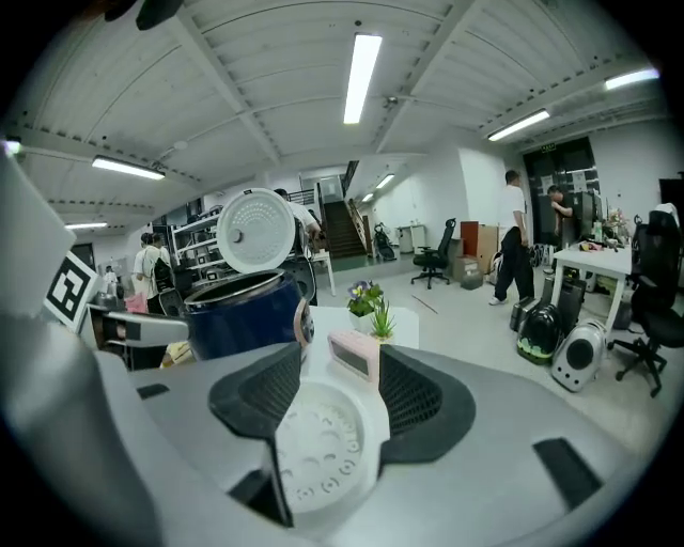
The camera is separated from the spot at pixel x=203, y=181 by 266 cm.
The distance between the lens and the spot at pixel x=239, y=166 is 265 cm.
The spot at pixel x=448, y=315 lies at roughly 162 cm from the camera.
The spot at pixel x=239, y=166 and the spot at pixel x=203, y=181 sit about 100 cm from each other.
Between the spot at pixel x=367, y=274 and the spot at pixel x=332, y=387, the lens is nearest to the spot at pixel x=332, y=387.
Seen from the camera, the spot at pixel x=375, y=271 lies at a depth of 350 cm.
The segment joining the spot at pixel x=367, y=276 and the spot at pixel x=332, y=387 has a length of 330 cm.
